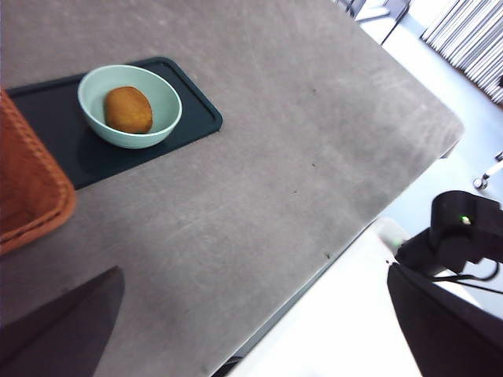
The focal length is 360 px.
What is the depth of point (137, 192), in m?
0.438
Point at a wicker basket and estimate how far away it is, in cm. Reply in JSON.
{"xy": [23, 181], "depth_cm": 36.3}
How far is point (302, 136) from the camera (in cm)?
61.4
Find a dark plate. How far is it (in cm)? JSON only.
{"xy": [190, 118], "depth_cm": 53.5}
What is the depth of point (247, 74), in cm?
65.1
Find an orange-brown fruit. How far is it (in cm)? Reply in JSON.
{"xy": [127, 108], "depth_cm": 44.6}
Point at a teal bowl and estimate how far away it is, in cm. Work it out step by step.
Position in the image: (134, 140)
Edge pixels: (84, 74), (169, 133)
Size in the image = √((169 − 84)² + (133 − 74)²) = 103 px
Actual size ≈ 12.2 cm
Distance from the camera = focal length × actual size / size in the image = 360 × 12.2 / 103 = 42.6 cm
